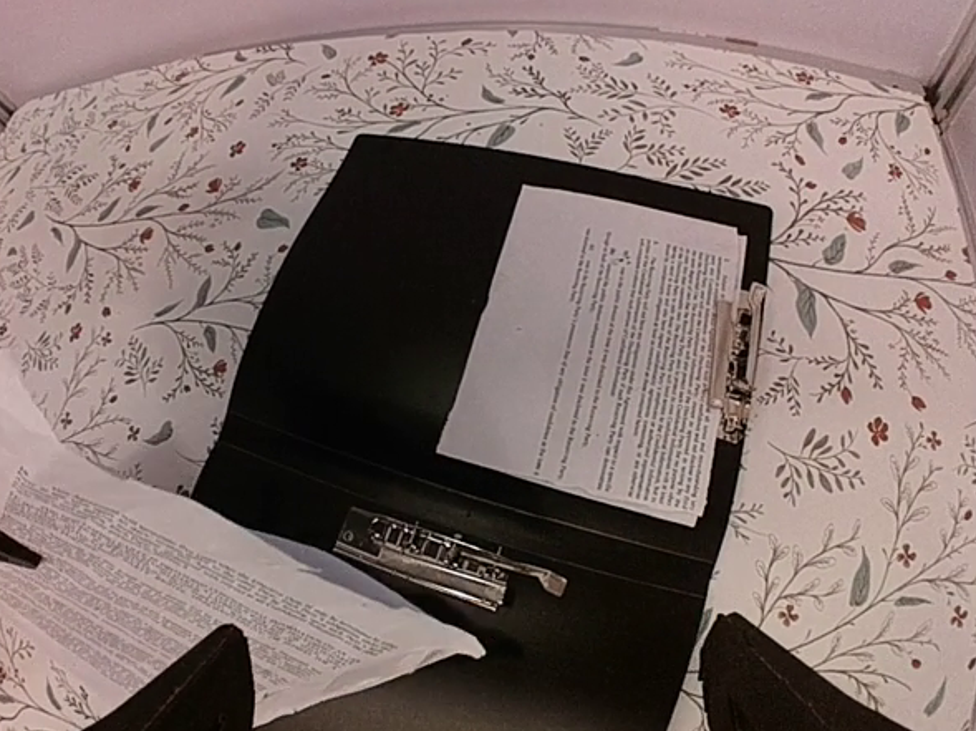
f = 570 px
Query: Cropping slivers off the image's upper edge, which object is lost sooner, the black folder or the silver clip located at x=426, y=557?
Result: the black folder
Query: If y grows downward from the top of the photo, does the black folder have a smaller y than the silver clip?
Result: yes
